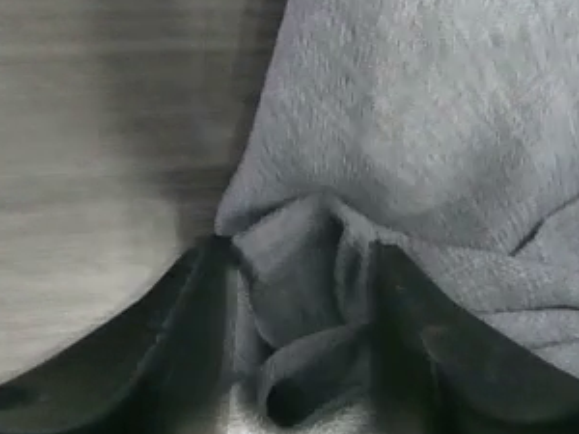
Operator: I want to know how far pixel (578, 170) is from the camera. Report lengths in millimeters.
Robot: 163
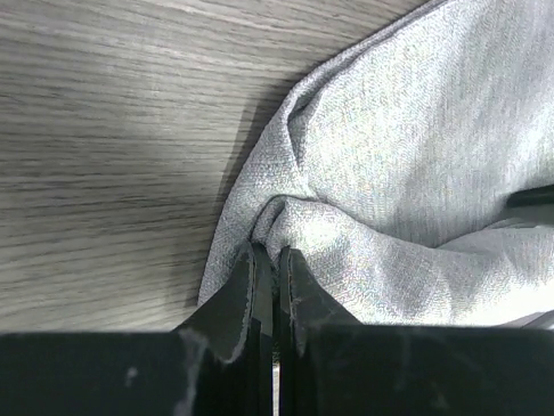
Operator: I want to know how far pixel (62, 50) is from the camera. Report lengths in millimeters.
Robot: 93
